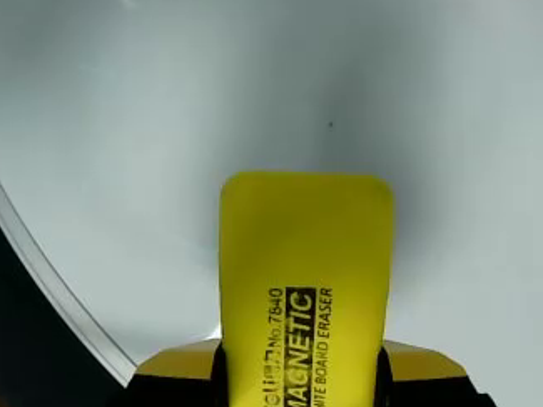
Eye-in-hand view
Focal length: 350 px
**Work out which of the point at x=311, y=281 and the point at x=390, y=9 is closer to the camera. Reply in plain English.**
Pretty sure it's the point at x=311, y=281.

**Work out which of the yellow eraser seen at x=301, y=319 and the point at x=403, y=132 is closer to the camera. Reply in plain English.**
Pretty sure it's the yellow eraser seen at x=301, y=319.

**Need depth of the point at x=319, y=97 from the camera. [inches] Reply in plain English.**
I'd estimate 6.5 inches.

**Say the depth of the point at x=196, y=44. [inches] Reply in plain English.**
Roughly 6.6 inches.

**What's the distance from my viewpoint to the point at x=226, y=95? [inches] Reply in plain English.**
Approximately 6.5 inches.

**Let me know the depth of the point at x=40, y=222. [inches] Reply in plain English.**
I'd say 6.6 inches.

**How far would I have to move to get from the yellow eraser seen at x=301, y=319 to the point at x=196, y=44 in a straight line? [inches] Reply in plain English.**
About 5.7 inches, straight-line.

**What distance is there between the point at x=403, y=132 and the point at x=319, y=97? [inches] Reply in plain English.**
My estimate is 1.8 inches.

